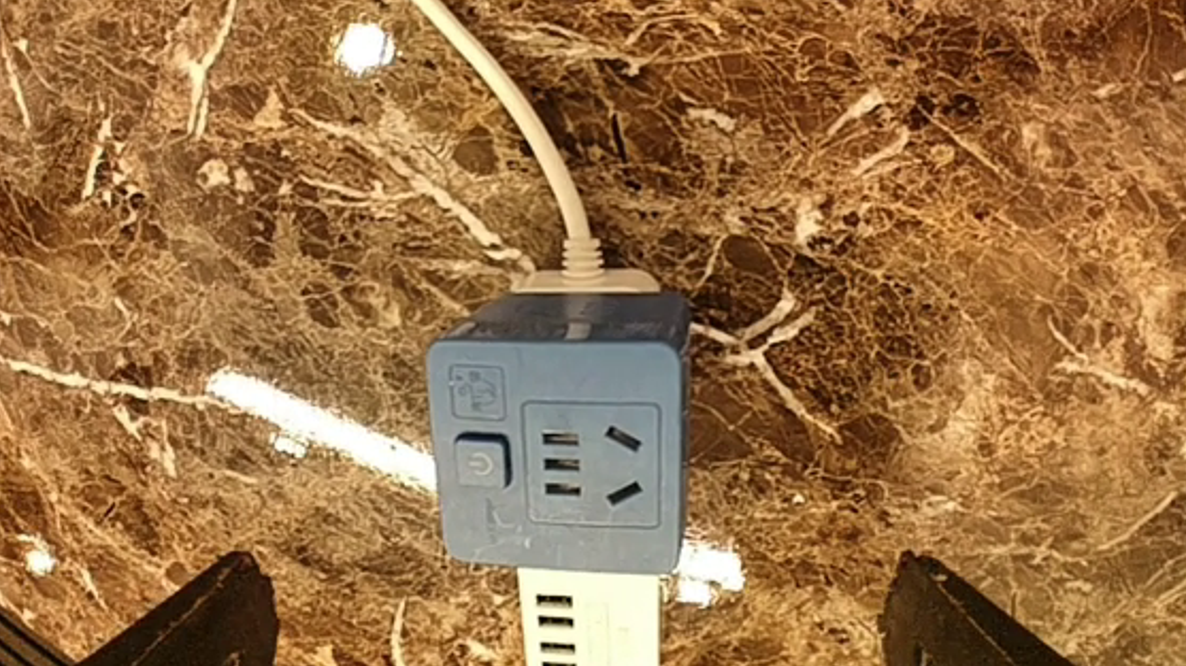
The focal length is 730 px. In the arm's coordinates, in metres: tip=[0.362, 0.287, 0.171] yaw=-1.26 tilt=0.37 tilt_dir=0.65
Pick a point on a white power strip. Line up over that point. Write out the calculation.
White power strip: pixel (588, 637)
Going straight down, the gripper lands at: (622, 441)
Gap right in the image ≈ -0.016 m
Gap up in the image ≈ -0.104 m
Image right, in the arm's axes = (cos(yaw), sin(yaw)) = (cos(-1.26), sin(-1.26)) = (0.306, -0.952)
Image up, in the arm's axes = (-sin(yaw), cos(yaw)) = (0.952, 0.306)
Move = gap right · image right + gap up · image up = -0.016 · (0.306, -0.952) + (-0.104) · (0.952, 0.306) = (-0.104, -0.017) m
New position = tip + move = (0.362, 0.287) + (-0.104, -0.017) = (0.258, 0.270) m
Distance to move = √((-0.104)² + (-0.017)²) = 0.105 m
Lined up already (within 0.02 m)? 0.105 ≥ 0.02, so no
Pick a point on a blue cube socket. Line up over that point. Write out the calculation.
Blue cube socket: pixel (561, 450)
Going straight down, the gripper lands at: (622, 441)
Gap right in the image ≈ -0.014 m
Gap up in the image ≈ -0.003 m
Image right, in the arm's axes = (cos(yaw), sin(yaw)) = (cos(-1.26), sin(-1.26)) = (0.306, -0.952)
Image up, in the arm's axes = (-sin(yaw), cos(yaw)) = (0.952, 0.306)
Move = gap right · image right + gap up · image up = -0.014 · (0.306, -0.952) + (-0.003) · (0.952, 0.306) = (-0.007, 0.012) m
New position = tip + move = (0.362, 0.287) + (-0.007, 0.012) = (0.355, 0.299) m
Distance to move = √((-0.007)² + 0.012²) = 0.014 m
Lined up already (within 0.02 m)? 0.014 < 0.02, so yes
